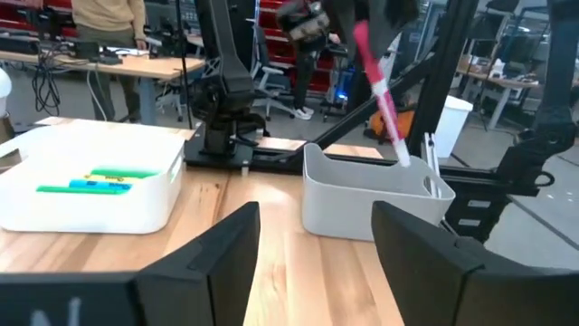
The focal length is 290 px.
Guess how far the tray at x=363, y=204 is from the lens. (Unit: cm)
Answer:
Somewhere near 36.3 cm.
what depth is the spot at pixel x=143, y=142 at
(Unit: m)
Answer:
That's 0.429 m.
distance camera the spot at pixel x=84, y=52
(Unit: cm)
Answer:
It's roughly 162.2 cm from the lens.
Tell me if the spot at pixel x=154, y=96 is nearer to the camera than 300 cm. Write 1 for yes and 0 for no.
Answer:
1
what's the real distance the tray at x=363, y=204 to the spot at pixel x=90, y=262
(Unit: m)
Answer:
About 0.310 m apart.
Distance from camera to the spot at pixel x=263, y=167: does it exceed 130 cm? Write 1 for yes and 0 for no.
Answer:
0
